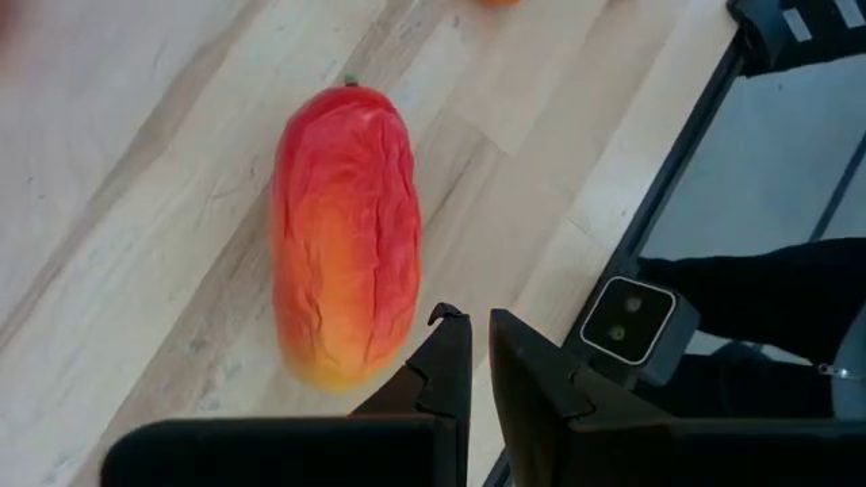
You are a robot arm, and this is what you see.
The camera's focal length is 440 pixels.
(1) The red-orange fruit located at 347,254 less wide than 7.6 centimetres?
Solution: Yes.
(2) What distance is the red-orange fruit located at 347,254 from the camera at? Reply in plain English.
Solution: The distance from the camera to the red-orange fruit located at 347,254 is 14.3 centimetres.
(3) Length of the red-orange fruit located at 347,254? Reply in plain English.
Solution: The actual length of the red-orange fruit located at 347,254 is close to 10.6 centimetres.
